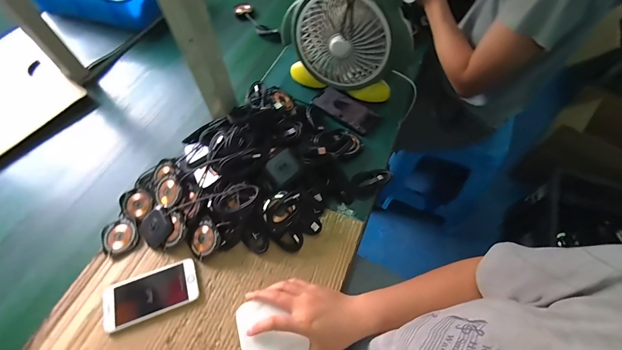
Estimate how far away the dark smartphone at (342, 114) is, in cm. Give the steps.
Edges: (319, 94), (375, 127)
Physical size across the line of sight: about 14.0 cm
Size in the image = sqrt((375 - 319)^2 + (127 - 94)^2) = 65 px
Focal length: about 290 px
Distance from the camera = focal length * physical size / size in the image = 290 * 14.0 / 65 = 62.5 cm
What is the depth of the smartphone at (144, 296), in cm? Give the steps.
Edges: (102, 312), (196, 275)
Physical size across the line of sight: about 15.4 cm
Size in the image = sqrt((196 - 102)^2 + (312 - 275)^2) = 101 px
Distance from the camera = focal length * physical size / size in the image = 290 * 15.4 / 101 = 44.2 cm
